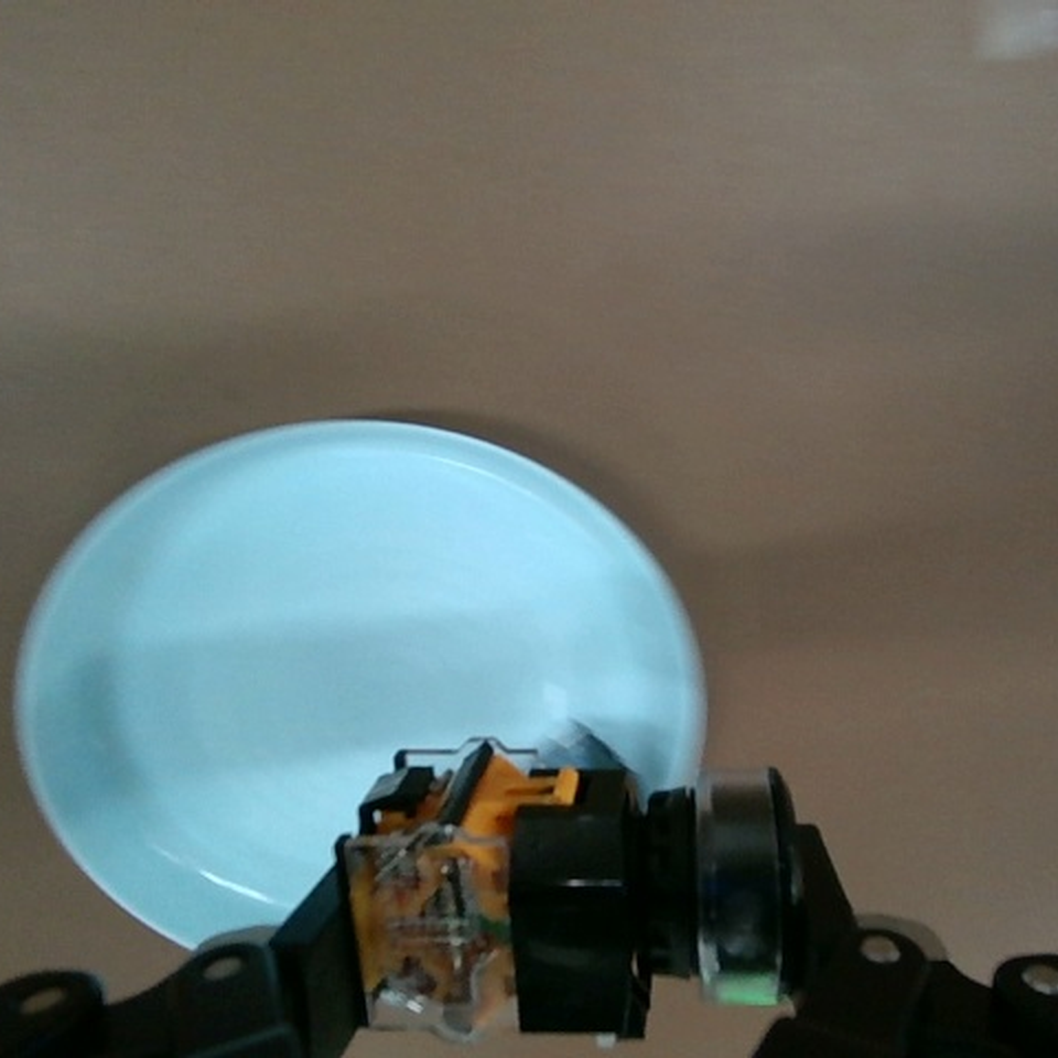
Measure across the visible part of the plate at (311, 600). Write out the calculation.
Actual size ≈ 17.8 cm
Opposite edges: (23, 759), (644, 550)
Size in the image = √((644 − 23)² + (759 − 550)²) = 655 px
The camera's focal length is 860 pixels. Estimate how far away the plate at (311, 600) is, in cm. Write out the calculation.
Depth = focal length × actual size / size in the image = 860 × 17.8 / 655 = 23.4 cm
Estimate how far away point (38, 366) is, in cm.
21.7
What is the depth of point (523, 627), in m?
0.259
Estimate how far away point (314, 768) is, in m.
0.262
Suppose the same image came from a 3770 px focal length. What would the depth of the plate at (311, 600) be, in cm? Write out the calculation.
Depth = focal length × actual size / size in the image = 3770 × 17.8 / 655 = 102.5 cm
